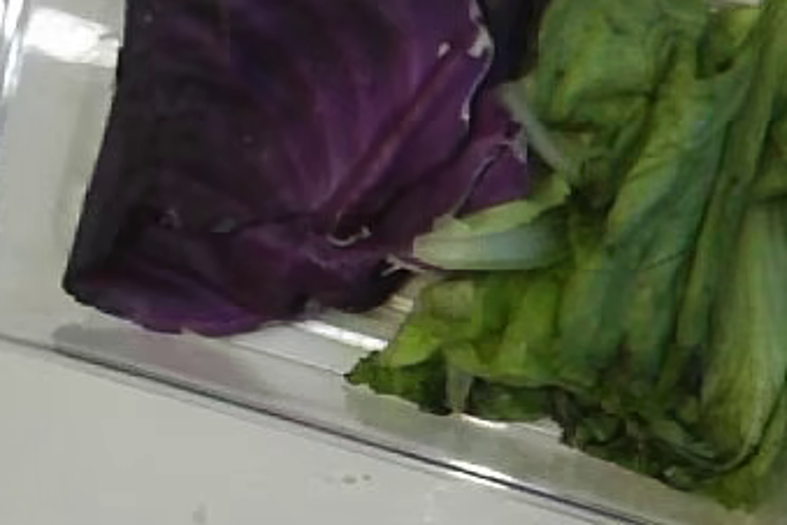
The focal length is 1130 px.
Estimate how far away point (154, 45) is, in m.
0.250
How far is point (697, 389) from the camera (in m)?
0.254
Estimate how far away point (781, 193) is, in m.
0.250
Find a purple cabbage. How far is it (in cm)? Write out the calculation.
Location: (302, 114)
Edges: (122, 58), (509, 122)
Size in the image = √((509 - 122)² + (122 - 58)²) = 392 px
Actual size ≈ 8.8 cm
Distance from the camera = focal length × actual size / size in the image = 1130 × 8.8 / 392 = 25.4 cm
